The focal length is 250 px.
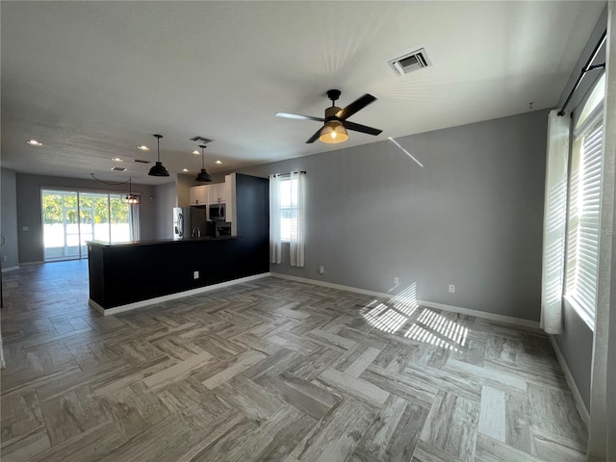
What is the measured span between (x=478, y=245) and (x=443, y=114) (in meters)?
1.88

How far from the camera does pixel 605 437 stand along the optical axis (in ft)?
3.96

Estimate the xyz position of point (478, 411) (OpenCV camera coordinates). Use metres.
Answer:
(1.25, 1.32, 1.86)

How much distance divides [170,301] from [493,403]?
442 centimetres

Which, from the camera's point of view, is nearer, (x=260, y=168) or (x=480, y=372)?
(x=480, y=372)

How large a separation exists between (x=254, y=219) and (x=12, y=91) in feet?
13.0

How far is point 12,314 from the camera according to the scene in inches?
142

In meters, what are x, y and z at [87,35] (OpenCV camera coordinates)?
(-1.64, -1.45, 1.88)

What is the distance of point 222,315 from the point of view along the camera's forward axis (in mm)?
3680

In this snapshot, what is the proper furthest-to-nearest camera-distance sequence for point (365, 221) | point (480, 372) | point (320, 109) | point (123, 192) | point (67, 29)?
point (123, 192)
point (365, 221)
point (320, 109)
point (480, 372)
point (67, 29)

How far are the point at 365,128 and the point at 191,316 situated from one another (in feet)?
11.2

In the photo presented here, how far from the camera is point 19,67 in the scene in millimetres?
2250

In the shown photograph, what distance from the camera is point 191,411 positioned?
1841 millimetres

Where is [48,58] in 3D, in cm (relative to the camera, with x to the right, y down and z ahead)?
(-218, -145, 213)

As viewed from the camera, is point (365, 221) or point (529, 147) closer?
point (529, 147)

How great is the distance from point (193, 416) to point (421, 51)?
3.29m

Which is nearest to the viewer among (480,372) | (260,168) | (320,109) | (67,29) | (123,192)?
(67,29)

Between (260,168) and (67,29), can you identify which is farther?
(260,168)

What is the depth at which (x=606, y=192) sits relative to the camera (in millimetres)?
1220

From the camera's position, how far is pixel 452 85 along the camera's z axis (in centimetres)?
261

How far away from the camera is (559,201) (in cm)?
250

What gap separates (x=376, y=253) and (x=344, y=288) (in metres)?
1.00

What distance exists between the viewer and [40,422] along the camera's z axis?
5.68 ft
